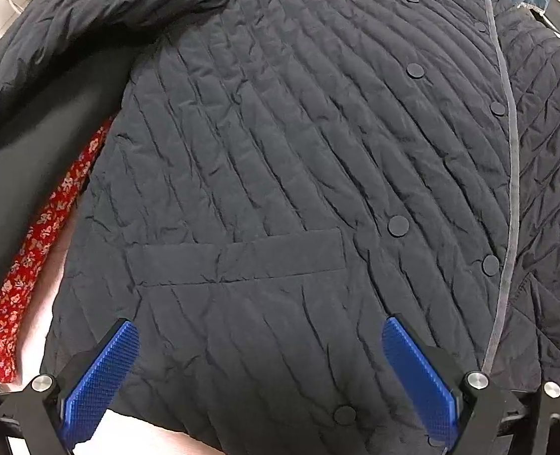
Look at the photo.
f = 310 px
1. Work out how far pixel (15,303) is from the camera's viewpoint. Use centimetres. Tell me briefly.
The distance between the lens and pixel (15,303) is 18.7 centimeters.
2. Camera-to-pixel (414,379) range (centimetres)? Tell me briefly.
Looking through the camera, pixel (414,379) is about 8.3 centimeters away.
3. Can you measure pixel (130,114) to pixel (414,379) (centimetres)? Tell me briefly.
The 3D distance between pixel (130,114) and pixel (414,379) comes to 25.1 centimeters.
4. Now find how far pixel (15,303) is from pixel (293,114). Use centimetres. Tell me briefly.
Measured point to point, pixel (293,114) and pixel (15,303) are 28.4 centimeters apart.
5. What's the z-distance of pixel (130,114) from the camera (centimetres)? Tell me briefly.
Pixel (130,114) sits 21.4 centimeters from the camera.
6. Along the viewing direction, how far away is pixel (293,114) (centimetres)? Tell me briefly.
The camera is separated from pixel (293,114) by 21.4 centimeters.
